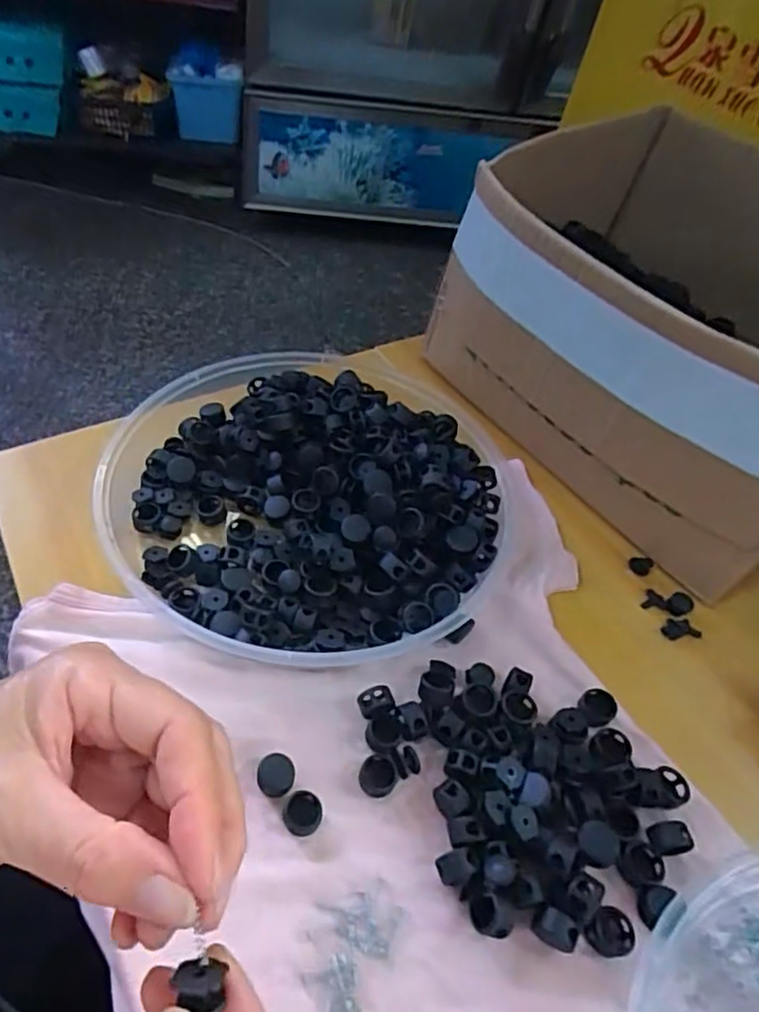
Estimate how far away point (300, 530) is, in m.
0.36
